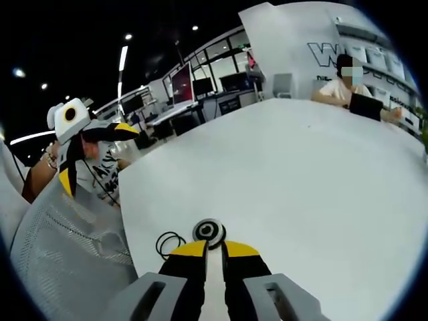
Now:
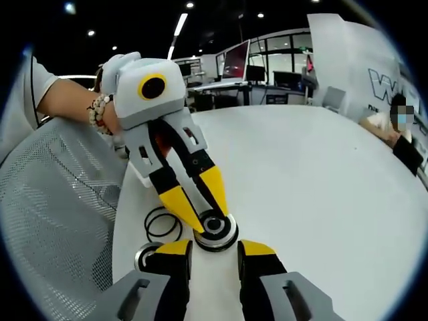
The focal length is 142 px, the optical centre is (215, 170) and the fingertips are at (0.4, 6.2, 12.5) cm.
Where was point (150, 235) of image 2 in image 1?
[164, 256]
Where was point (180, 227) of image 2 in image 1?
[184, 241]
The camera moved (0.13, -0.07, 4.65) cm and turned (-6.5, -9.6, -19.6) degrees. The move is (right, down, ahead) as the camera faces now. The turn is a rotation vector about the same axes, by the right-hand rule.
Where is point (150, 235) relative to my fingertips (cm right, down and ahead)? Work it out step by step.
In image 1: (164, 256)
Lens distortion: too large to triangulate
Estimated depth ≈ 13.8 cm
Right of the camera ≈ -7.5 cm
Down from the camera ≈ 7.4 cm
Offset = (right, down, depth) - fingertips = (-7.5, 7.4, 13.8) - (0.4, 6.2, 12.5) = (-7.9, 1.2, 1.3) cm
Between the fingers? no
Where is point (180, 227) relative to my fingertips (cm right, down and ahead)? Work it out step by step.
In image 1: (184, 241)
Lens distortion: too large to triangulate
Estimated depth ≈ 14.6 cm
Right of the camera ≈ -3.9 cm
Down from the camera ≈ 6.3 cm
Offset = (right, down, depth) - fingertips = (-3.9, 6.3, 14.6) - (0.4, 6.2, 12.5) = (-4.3, 0.1, 2.1) cm
Between the fingers? no
